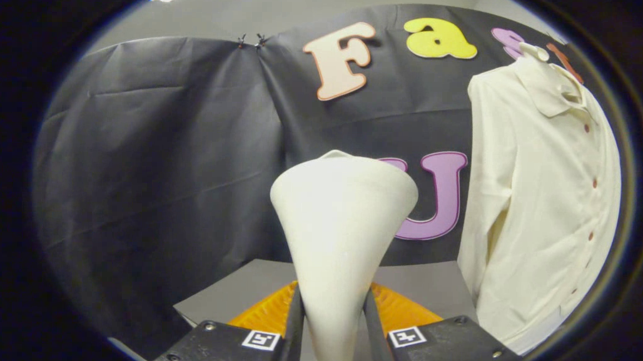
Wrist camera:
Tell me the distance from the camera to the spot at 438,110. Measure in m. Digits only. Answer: 0.460
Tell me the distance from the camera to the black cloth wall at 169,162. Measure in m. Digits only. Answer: 0.435
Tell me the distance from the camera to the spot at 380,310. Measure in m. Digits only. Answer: 0.084
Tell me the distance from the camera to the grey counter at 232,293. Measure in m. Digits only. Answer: 0.331
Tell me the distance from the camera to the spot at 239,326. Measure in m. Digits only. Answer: 0.068
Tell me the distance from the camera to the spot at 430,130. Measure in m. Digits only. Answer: 0.478
